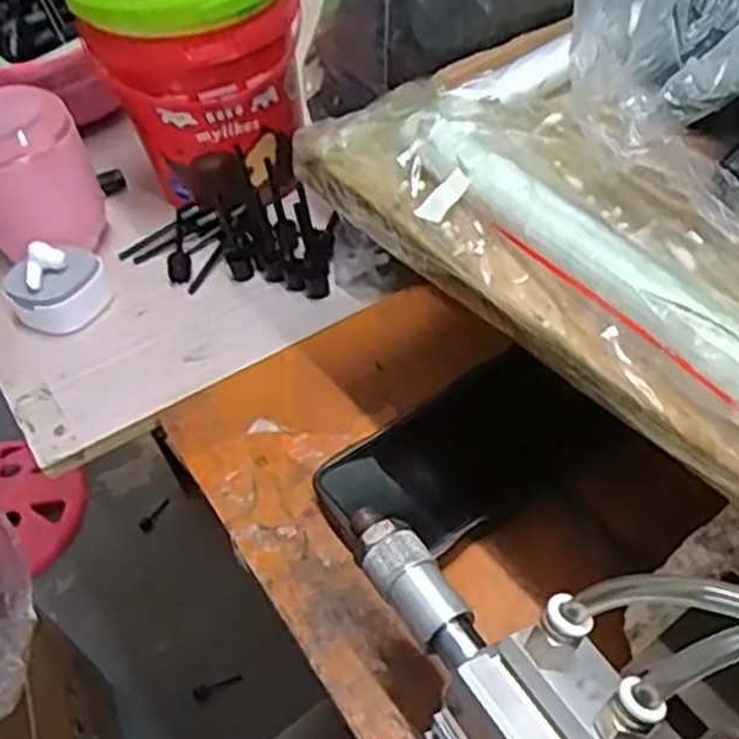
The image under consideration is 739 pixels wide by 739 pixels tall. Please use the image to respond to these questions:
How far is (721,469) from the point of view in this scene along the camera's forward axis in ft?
0.759

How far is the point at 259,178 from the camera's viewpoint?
585mm

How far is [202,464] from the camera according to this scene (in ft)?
1.454

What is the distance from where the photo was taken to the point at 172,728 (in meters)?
1.110

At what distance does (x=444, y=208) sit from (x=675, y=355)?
0.120m

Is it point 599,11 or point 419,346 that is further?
point 419,346

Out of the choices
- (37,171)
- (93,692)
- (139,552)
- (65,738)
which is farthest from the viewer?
(139,552)

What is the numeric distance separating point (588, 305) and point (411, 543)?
106 millimetres

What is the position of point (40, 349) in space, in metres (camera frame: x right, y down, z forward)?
(-0.197, -0.011, 0.530)

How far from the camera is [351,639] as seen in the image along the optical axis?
1.169 feet

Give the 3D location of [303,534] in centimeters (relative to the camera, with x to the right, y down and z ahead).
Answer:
(-3.1, 8.0, 40.1)

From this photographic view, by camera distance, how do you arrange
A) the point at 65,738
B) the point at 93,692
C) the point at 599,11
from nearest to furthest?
the point at 599,11
the point at 65,738
the point at 93,692

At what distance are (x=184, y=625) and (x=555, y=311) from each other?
1.034 m

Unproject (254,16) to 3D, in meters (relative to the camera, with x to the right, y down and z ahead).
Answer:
(-0.065, -0.204, 0.510)

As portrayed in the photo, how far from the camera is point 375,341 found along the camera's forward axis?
0.484 m

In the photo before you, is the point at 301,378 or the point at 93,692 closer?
the point at 301,378

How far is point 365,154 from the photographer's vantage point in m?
0.373

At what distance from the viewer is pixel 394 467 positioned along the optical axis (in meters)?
0.405

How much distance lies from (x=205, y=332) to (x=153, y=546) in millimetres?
860

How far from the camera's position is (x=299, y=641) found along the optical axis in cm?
36.3

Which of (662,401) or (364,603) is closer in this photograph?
(662,401)

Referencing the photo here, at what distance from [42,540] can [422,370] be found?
1.071m

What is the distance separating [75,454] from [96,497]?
0.990 meters
